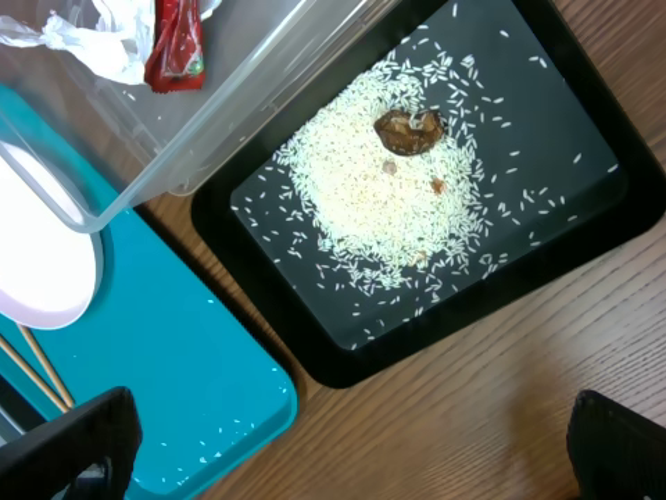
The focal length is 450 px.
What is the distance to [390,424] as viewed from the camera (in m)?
0.396

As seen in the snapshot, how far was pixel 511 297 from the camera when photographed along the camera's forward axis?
11.86 inches

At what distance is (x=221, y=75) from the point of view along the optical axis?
1.100 ft

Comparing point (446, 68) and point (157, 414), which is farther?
point (157, 414)

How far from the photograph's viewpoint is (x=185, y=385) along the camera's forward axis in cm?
45.5

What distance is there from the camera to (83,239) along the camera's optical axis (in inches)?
16.84

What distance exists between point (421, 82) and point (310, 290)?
0.597ft

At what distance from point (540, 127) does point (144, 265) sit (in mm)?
349

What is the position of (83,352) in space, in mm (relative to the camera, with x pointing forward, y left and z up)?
(486, 264, -108)

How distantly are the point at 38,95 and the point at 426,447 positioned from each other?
17.79 inches

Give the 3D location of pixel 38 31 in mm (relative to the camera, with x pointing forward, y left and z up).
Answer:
(340, 219, 163)

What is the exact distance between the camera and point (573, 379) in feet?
1.078

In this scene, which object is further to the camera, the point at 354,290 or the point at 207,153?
the point at 354,290

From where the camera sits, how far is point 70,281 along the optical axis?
45.1 cm

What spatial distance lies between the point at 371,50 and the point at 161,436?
1.442 feet

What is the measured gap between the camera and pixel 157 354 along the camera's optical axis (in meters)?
0.453

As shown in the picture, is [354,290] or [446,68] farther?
[354,290]
